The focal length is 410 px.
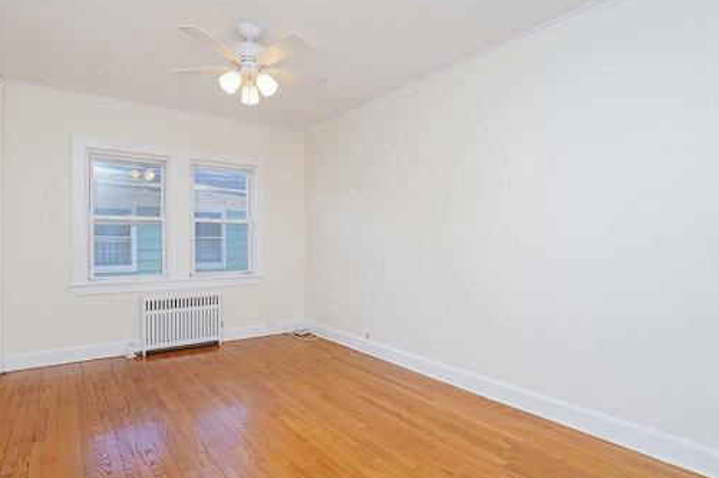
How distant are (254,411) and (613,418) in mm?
2370

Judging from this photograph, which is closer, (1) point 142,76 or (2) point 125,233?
(1) point 142,76

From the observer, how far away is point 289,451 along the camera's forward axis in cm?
241

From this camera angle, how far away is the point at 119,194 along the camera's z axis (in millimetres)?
4376

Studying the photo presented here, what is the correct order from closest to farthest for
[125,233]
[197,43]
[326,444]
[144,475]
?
[144,475] → [326,444] → [197,43] → [125,233]

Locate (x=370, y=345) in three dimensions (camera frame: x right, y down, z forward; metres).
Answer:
(0.11, 1.15, 4.42)

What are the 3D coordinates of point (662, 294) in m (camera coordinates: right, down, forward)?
(1.72, 0.32, 2.44)

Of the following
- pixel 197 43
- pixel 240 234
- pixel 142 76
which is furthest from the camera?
pixel 240 234

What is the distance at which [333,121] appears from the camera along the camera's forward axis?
5011 millimetres

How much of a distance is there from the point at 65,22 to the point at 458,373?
3.94 meters

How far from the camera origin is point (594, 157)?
8.88 ft

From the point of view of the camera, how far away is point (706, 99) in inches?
90.5

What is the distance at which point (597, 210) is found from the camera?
269 cm

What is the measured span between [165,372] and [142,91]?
275 cm

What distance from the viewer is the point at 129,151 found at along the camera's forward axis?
431 cm

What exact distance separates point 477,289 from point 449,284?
0.93 ft

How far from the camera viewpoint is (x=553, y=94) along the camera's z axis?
2.91 m

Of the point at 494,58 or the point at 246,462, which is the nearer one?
the point at 246,462

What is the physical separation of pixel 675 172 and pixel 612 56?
0.82m

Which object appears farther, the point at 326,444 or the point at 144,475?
the point at 326,444

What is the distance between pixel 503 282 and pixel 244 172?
3491 mm

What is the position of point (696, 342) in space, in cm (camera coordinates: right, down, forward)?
(182, 56, 232)

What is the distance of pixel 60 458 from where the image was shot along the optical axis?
2244mm
